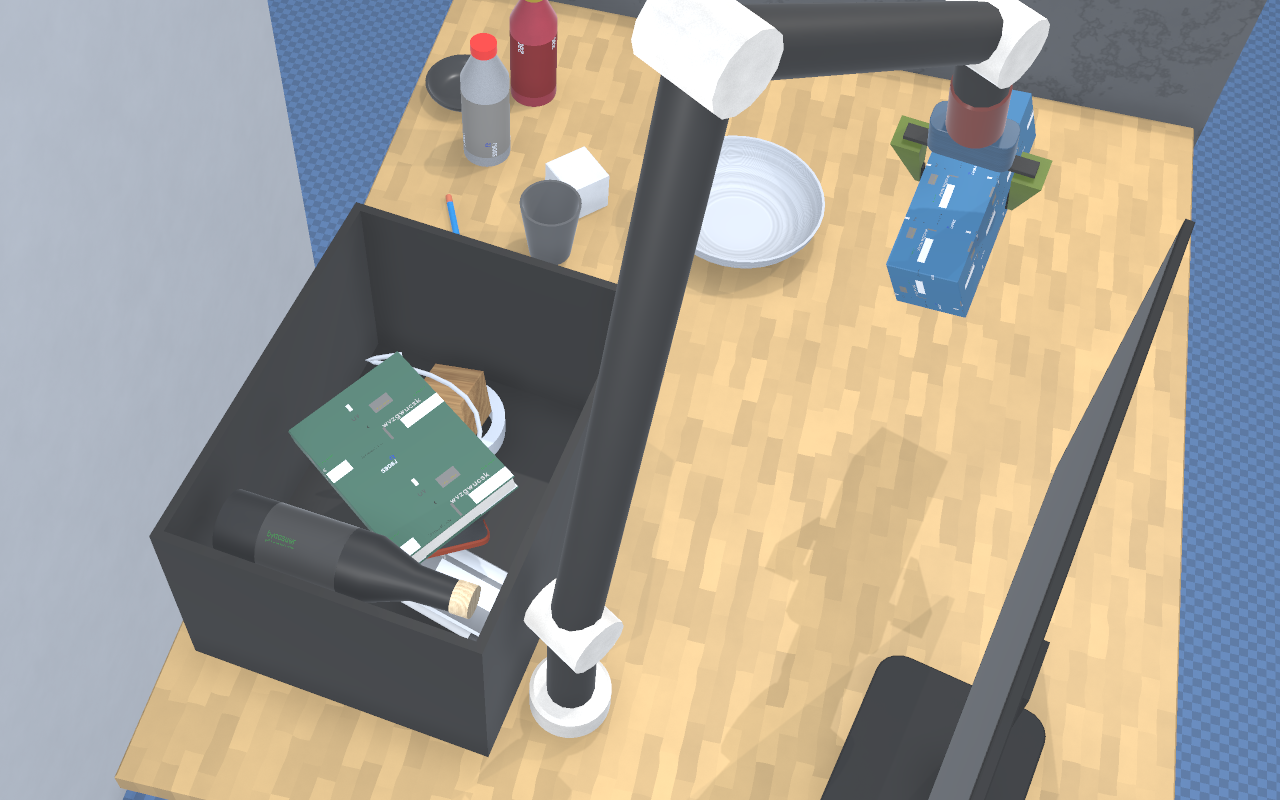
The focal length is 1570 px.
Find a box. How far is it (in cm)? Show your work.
Pixel: (954, 225)
Edges: (905, 217), (991, 250)
Span in pixels = √((991 − 905)² + (250 − 217)²) = 92 px
Real span ≈ 8.3 cm
Depth = focal length × real span / span in pixels = 1570 × 8.3 / 92 = 141.6 cm
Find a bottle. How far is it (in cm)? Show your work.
Pixel: (334, 555)
Edges: (218, 516), (477, 603)
Span in pixels = √((477 − 218)² + (603 − 516)²) = 273 px
Real span ≈ 23.6 cm
Depth = focal length × real span / span in pixels = 1570 × 23.6 / 273 = 135.7 cm
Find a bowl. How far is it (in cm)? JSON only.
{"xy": [759, 205], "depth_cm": 184.8}
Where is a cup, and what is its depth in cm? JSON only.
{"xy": [550, 219], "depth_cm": 179.0}
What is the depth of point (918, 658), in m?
1.533
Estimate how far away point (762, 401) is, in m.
1.695
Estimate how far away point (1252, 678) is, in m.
2.498
